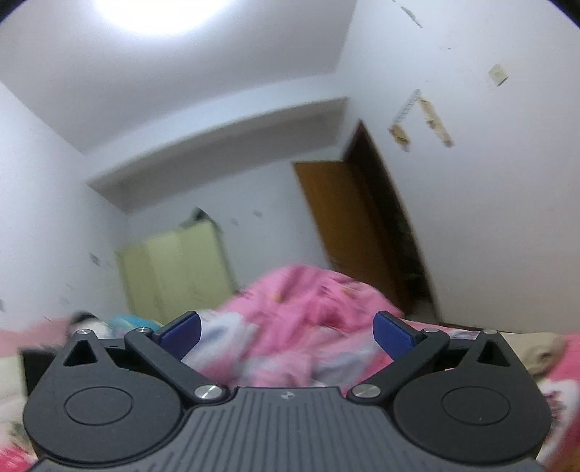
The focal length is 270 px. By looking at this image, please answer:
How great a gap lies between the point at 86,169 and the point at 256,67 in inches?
75.39

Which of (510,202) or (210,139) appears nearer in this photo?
(510,202)

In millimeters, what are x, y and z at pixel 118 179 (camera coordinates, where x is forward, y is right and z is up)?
(2302, -1750, 727)

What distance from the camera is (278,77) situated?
220.8 cm

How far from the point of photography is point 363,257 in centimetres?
259.8

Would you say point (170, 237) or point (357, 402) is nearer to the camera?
point (357, 402)

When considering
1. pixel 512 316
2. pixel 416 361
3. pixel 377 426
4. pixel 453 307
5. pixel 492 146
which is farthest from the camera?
pixel 453 307

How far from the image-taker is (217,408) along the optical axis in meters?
0.05

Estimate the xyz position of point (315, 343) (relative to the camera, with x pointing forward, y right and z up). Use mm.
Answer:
(1021, 98, -362)

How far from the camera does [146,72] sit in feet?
5.27

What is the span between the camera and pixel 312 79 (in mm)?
2272

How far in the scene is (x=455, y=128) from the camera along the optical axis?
1.21m

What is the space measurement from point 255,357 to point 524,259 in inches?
53.79

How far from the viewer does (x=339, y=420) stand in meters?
0.05

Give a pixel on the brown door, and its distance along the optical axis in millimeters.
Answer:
(348, 224), 2646 millimeters

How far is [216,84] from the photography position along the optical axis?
6.763 ft

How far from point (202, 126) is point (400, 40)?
69.82 inches

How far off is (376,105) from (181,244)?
83.03 inches
